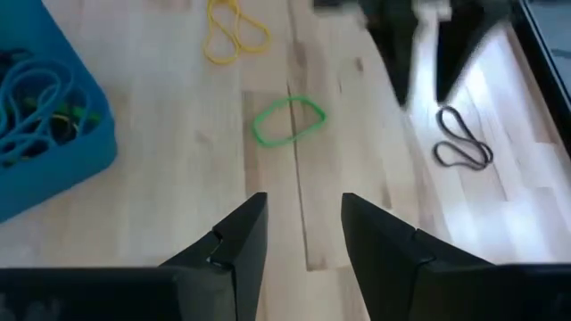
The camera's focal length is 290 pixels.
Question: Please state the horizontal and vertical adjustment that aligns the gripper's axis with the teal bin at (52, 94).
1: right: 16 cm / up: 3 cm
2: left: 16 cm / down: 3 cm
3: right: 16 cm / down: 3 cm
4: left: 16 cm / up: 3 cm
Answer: 4

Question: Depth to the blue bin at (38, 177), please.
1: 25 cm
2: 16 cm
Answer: 2

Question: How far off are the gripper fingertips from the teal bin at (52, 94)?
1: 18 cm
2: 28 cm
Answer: 1

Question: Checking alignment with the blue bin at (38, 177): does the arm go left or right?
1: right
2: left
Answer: 2

